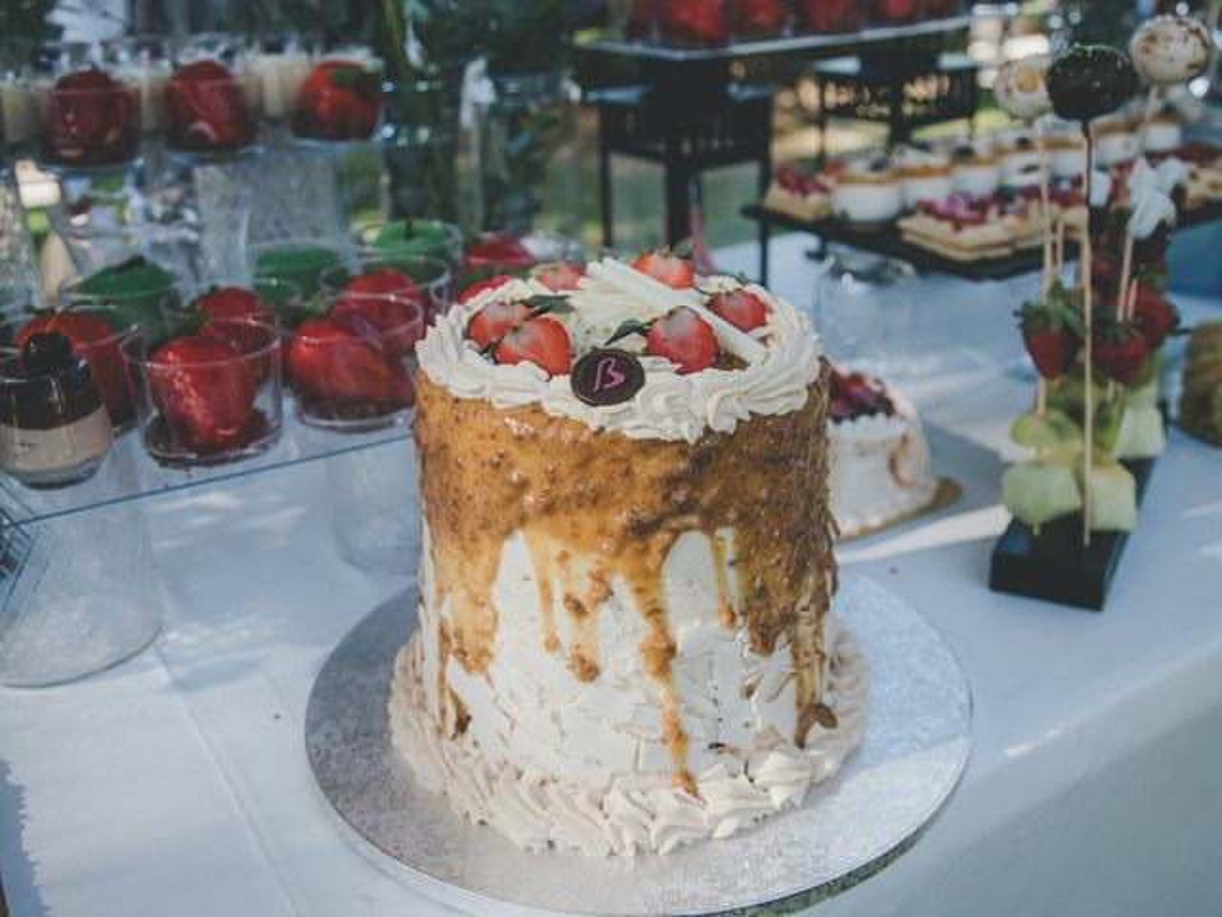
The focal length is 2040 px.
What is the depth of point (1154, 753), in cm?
100.3
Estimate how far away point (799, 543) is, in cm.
89.4
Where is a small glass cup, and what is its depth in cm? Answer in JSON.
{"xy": [209, 394], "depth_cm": 95.9}
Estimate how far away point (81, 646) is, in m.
1.045
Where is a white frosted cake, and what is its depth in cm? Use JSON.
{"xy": [625, 568], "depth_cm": 85.7}
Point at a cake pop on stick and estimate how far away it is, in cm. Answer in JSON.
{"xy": [1085, 102], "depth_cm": 97.5}
